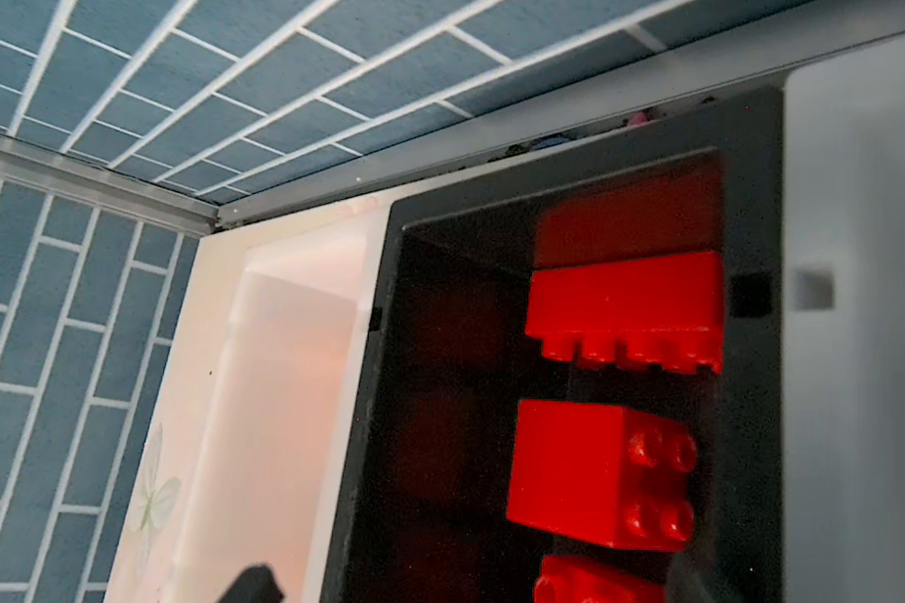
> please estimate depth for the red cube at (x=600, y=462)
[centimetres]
17
